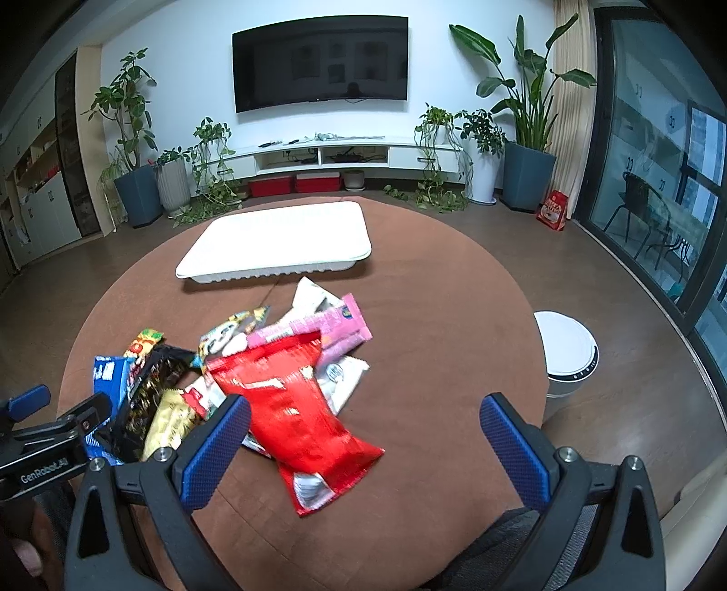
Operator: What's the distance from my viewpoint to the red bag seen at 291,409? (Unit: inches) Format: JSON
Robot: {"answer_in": 5.5}
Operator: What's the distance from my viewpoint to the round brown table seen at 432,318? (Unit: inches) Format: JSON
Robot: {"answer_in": 11.1}
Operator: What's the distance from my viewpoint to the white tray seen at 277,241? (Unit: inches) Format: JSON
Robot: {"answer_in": 15.6}
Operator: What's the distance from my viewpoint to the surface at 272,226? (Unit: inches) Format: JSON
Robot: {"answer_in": 17.3}
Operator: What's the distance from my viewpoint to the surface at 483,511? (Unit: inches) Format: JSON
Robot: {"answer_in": 5.5}
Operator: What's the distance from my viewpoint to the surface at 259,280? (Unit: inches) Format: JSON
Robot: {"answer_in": 13.1}
